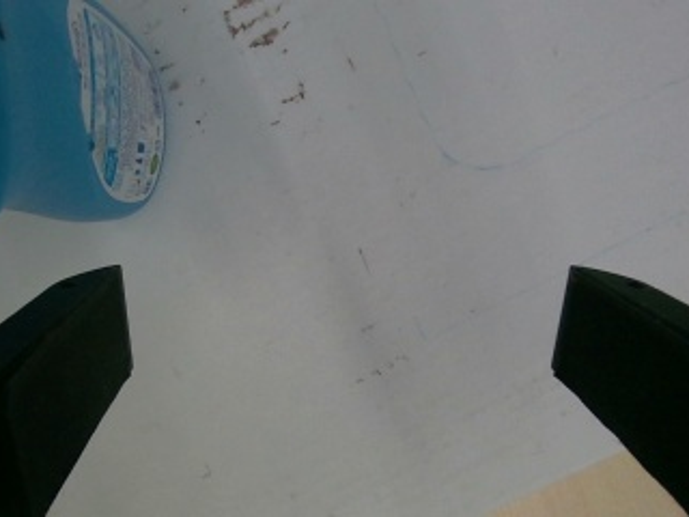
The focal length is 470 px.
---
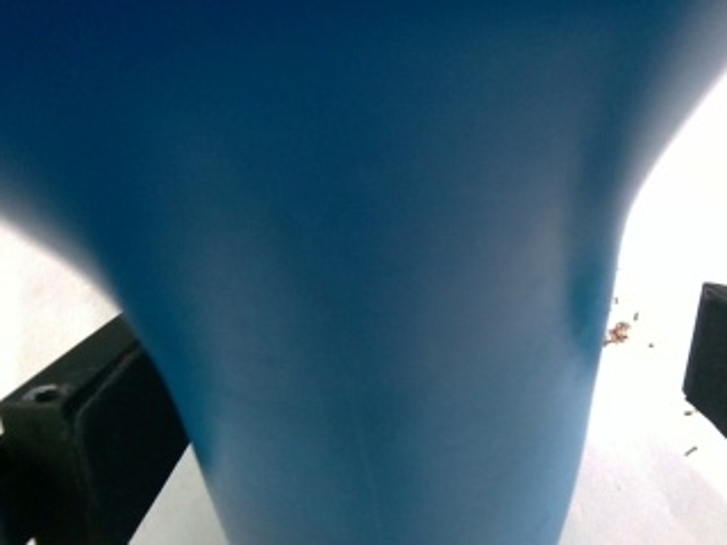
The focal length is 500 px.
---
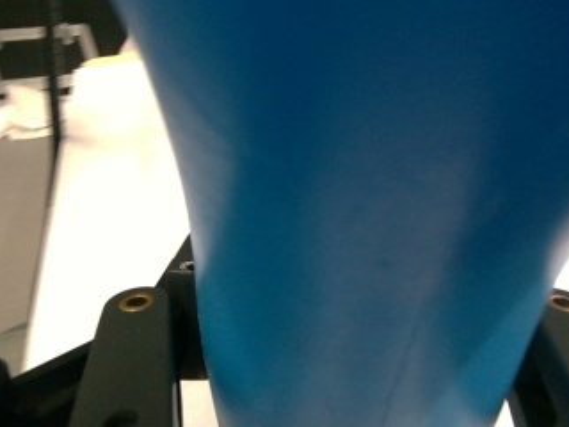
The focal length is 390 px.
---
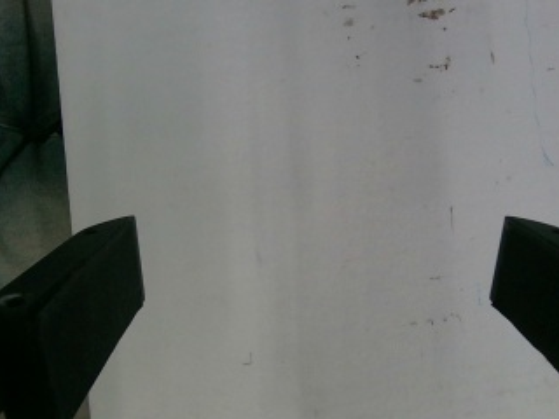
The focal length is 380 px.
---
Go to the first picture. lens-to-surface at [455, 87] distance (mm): 263
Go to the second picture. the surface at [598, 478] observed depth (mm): 133
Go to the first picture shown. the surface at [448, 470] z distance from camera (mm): 295
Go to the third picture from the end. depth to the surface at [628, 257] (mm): 194
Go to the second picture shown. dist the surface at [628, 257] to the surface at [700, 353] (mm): 121
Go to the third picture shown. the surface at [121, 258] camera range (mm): 253
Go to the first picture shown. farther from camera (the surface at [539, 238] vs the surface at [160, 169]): surface at [539, 238]
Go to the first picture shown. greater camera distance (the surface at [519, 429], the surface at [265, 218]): surface at [519, 429]
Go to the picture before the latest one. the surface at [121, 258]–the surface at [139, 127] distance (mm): 174
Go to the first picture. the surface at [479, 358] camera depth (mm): 287
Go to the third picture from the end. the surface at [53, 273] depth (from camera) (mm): 220
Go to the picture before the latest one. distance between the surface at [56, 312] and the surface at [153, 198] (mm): 106
